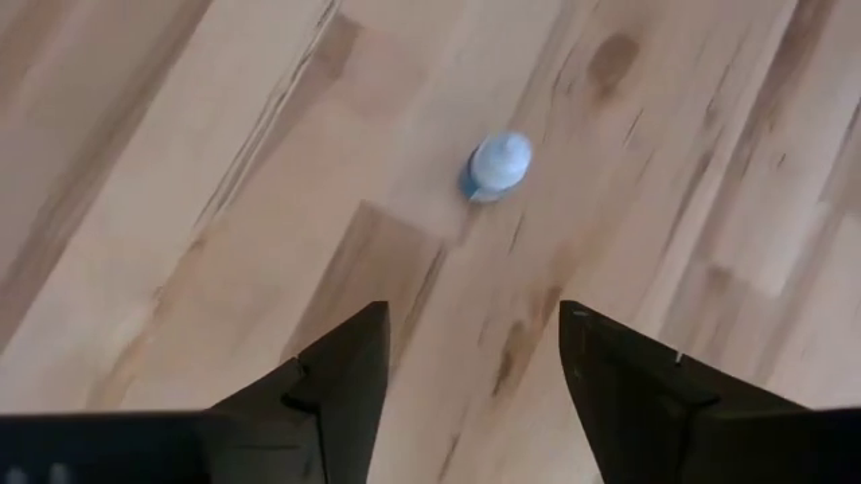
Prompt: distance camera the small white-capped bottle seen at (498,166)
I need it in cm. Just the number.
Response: 14.5

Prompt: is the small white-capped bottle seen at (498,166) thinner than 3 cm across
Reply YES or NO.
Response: YES

